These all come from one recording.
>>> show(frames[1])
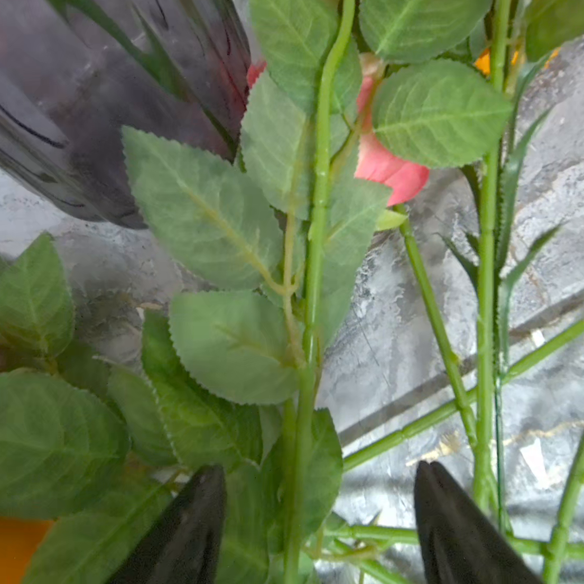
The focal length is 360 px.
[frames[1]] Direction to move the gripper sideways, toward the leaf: left.
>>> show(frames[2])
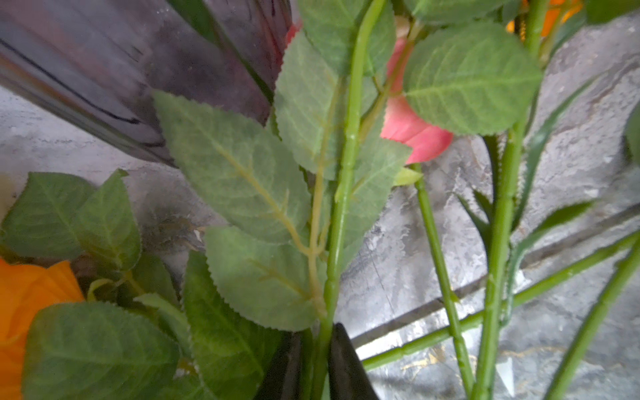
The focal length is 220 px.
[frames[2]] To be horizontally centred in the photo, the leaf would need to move left.
